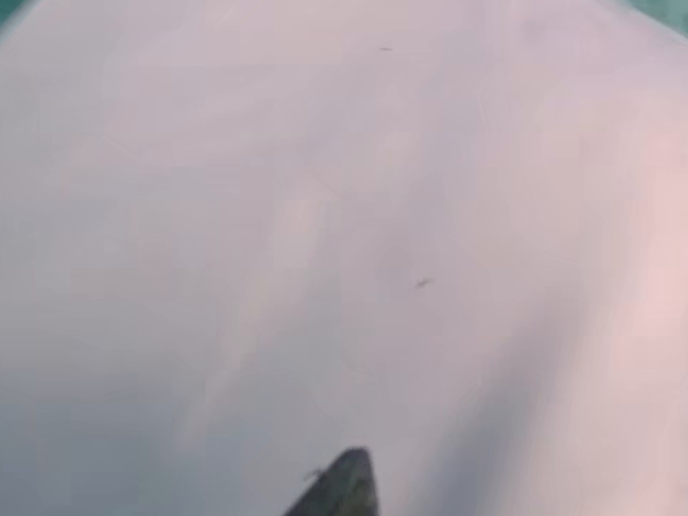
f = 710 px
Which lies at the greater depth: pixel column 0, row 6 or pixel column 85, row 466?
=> pixel column 0, row 6
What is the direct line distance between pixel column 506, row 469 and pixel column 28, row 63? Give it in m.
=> roughly 0.120 metres
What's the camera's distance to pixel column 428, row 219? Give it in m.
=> roughly 0.157 metres
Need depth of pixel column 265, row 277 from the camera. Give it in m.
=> roughly 0.161 metres
